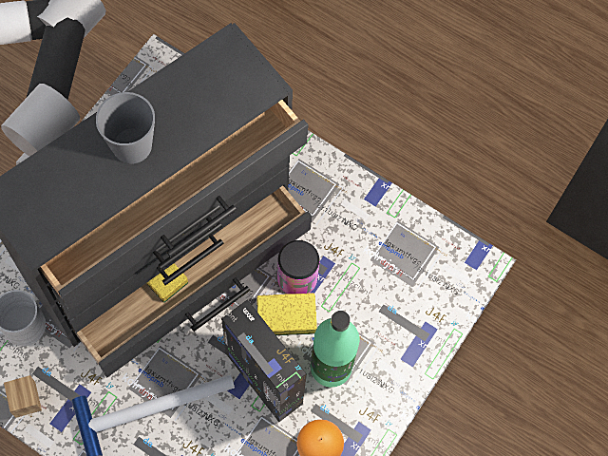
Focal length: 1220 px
Q: does the sponge at (289,313) sit closer to the lens than point (489,432) does
Write 1 for yes and 0 for no.
A: 1
Q: Where along the depth axis is the hammer at (139,410), counting from the camera, in m? Just the number.
A: 2.1
Q: distance from camera to the box at (263,360), in m? Just the number.
A: 2.0
Q: What's the depth to the can at (297,267), in m? Just the number.
A: 2.2
Q: Which one is deeper in the image, point (516,54) or point (266,370)?
A: point (516,54)
Q: Who's closer to the camera, point (407,436) or point (280,93)?
A: point (280,93)
Q: Give the depth of point (575,176) relative to the camera. Use m. Just the number.
A: 3.0
